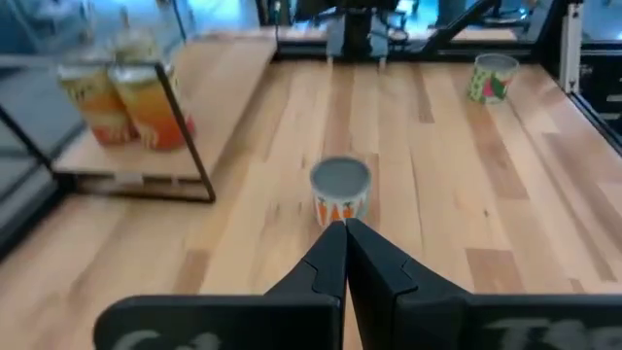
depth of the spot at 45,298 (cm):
31
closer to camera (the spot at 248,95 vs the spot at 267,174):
spot at 267,174
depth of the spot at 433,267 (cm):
32
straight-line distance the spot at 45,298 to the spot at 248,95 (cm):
35
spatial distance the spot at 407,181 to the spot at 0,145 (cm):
242
